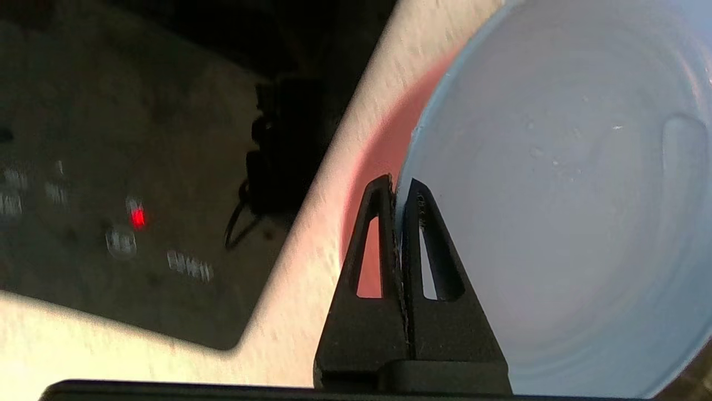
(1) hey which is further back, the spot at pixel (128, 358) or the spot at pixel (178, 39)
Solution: The spot at pixel (128, 358).
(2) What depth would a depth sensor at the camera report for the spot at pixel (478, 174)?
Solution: 16.6 centimeters.
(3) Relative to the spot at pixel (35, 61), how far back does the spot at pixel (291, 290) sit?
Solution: 4.9 centimeters.
